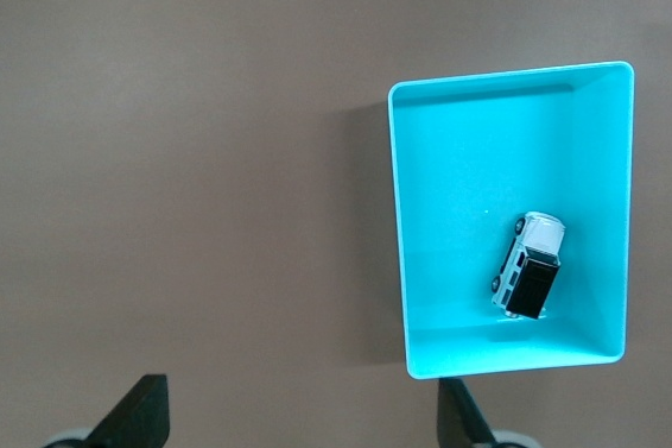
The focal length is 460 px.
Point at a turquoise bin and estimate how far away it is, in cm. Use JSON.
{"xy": [492, 147], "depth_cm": 55.7}
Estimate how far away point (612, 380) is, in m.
0.616
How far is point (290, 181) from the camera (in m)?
0.568
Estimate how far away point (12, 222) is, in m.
0.582
